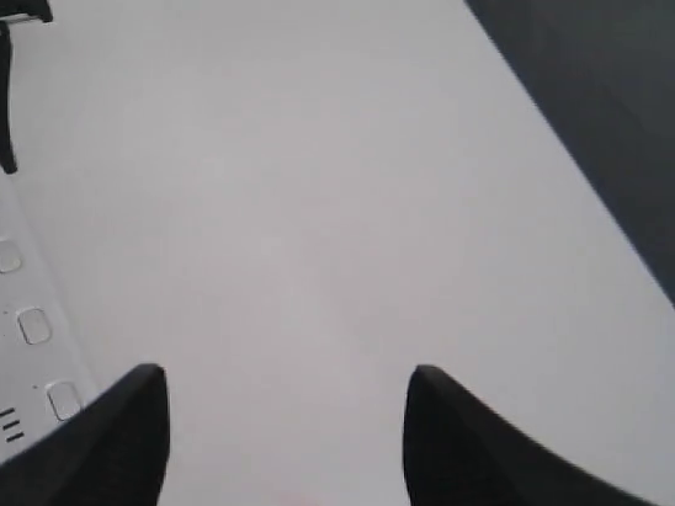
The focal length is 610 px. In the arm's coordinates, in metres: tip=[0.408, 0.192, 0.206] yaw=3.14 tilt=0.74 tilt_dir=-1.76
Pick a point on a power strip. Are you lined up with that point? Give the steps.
Power strip: at (3, 374)
Spot straight below the gripper: (201, 481)
Offset right in the image ≈ -0.100 m
Offset up in the image ≈ 0.047 m
Image right, in the arm's axes = (cos(yaw), sin(yaw)) = (cos(3.14), sin(3.14)) = (-1.000, 0.002)
Image up, in the arm's axes = (-sin(yaw), cos(yaw)) = (-0.002, -1.000)
Move = offset right × image right + offset up × image up = -0.100 × (-1.000, 0.002) + 0.047 × (-0.002, -1.000) = (0.100, -0.047) m
Target = tip + move = (0.408, 0.192) + (0.100, -0.047) = (0.508, 0.145) m
Length of the move = √(0.100² + (-0.047)²) = 0.110 m
Lined up (within 0.02 m)? 0.110 ≥ 0.02, so no
